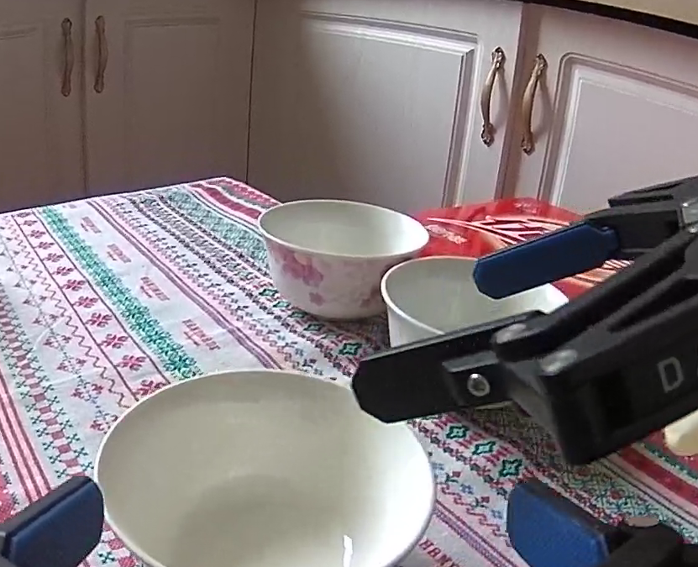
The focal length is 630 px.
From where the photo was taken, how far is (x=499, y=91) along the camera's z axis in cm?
85.4

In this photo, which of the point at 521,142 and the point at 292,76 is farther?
the point at 292,76

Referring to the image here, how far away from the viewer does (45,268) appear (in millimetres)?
431

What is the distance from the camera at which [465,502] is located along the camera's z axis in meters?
0.264

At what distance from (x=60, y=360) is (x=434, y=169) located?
759 mm

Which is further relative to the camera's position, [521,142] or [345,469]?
[521,142]

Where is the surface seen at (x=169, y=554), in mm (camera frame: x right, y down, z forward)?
(-63, 95, 199)

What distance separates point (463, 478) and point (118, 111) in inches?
41.19

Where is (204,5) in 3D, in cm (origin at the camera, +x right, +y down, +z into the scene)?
(-27.6, -55.6, 113.2)

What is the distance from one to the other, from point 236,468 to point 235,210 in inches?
14.48

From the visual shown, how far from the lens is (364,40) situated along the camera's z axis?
1024 millimetres

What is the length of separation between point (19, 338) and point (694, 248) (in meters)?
0.352

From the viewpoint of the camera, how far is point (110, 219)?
52.8 centimetres

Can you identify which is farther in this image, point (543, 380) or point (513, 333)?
point (513, 333)

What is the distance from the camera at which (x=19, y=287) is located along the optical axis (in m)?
0.399

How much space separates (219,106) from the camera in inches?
49.37

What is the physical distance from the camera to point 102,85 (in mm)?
1058

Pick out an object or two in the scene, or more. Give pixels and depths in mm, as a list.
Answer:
- white bowl (265, 504): 231 mm
